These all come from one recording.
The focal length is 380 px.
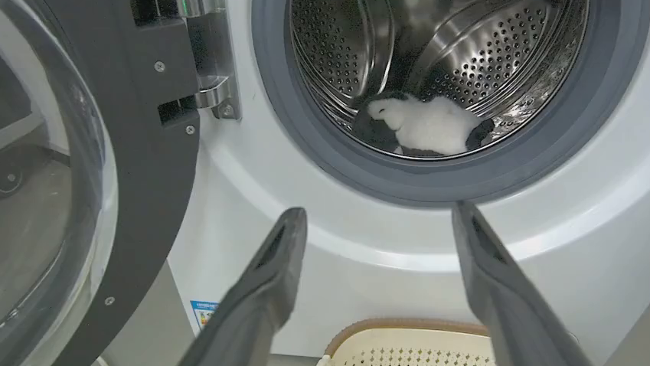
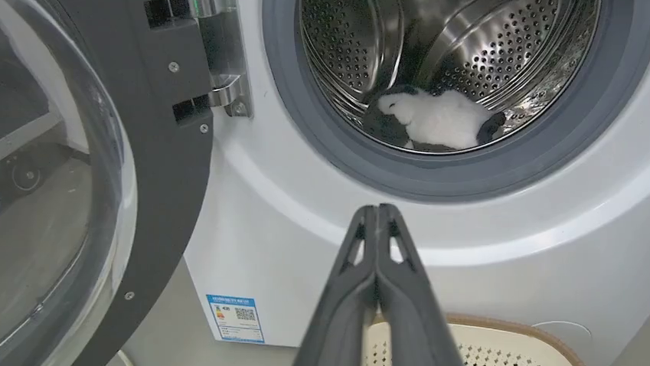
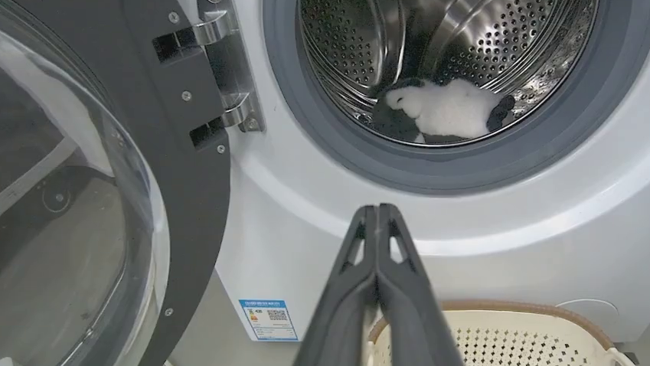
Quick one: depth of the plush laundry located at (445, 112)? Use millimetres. 516 mm
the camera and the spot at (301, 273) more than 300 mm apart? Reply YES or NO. YES
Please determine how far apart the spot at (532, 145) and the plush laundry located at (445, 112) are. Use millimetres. 161 mm
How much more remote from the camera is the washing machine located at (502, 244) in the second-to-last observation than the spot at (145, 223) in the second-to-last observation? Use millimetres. 93 mm
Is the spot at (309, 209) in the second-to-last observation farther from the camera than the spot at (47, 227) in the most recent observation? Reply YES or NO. YES
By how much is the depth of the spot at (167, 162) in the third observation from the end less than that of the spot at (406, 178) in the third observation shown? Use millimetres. 88 mm
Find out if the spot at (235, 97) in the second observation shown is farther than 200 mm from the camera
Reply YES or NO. YES
